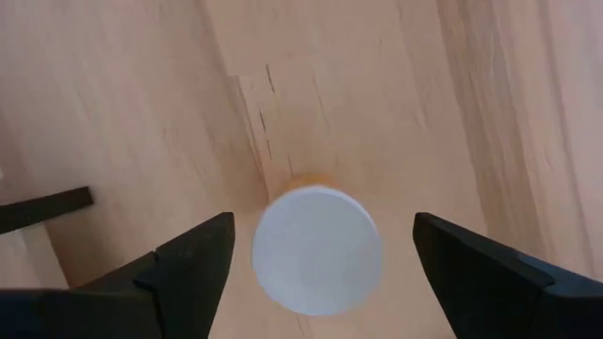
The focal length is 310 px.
Depth reading at the white cap? Use meters. Just the number.
0.101
What's the distance to the point at (255, 147) from the camera position? Use meters. Just the number.
0.164
